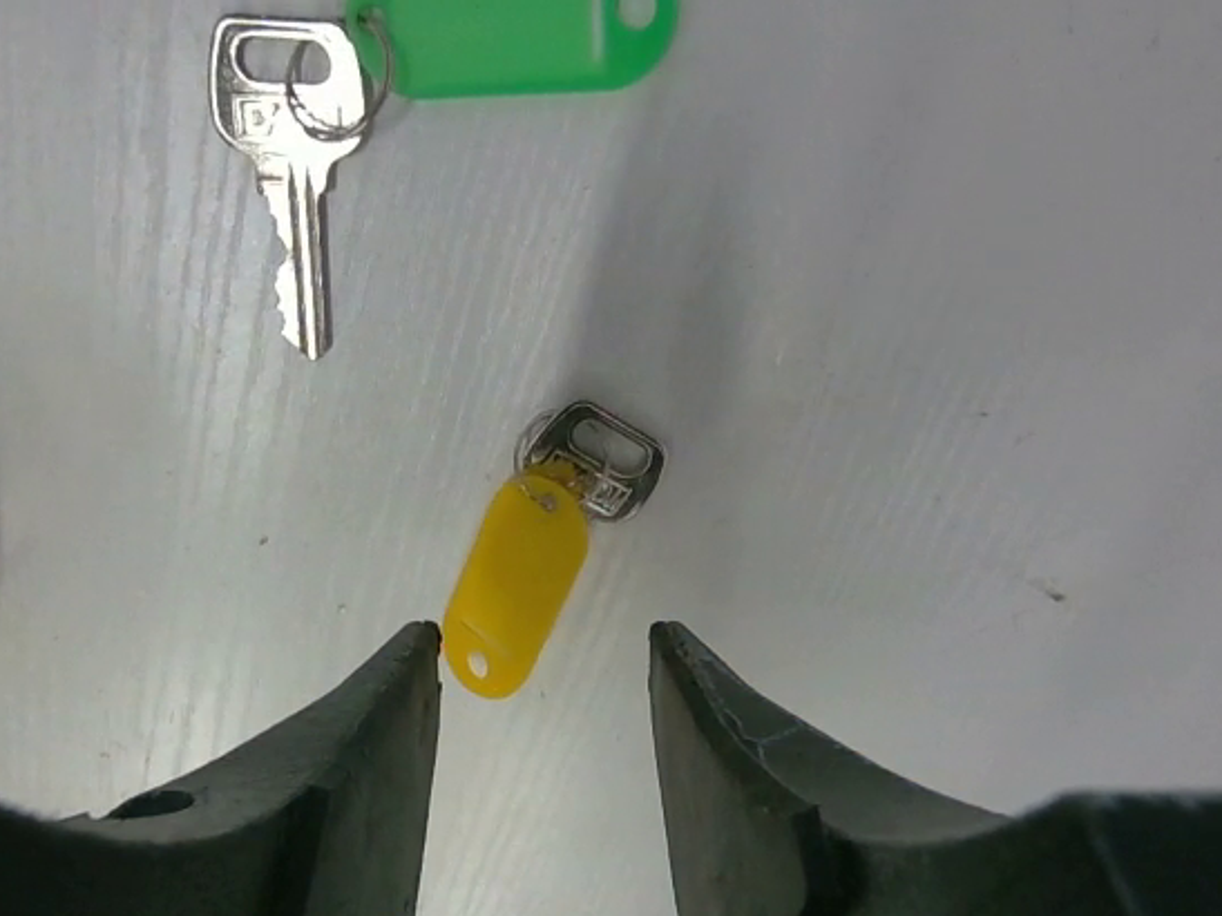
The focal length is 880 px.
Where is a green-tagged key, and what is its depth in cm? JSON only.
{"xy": [454, 45], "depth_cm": 12.9}
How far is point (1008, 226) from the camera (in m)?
0.14
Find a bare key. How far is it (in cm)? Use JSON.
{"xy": [296, 135], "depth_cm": 13.7}
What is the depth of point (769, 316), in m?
0.15
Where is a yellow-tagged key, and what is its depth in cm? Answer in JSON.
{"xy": [528, 552], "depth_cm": 16.0}
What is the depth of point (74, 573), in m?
0.17
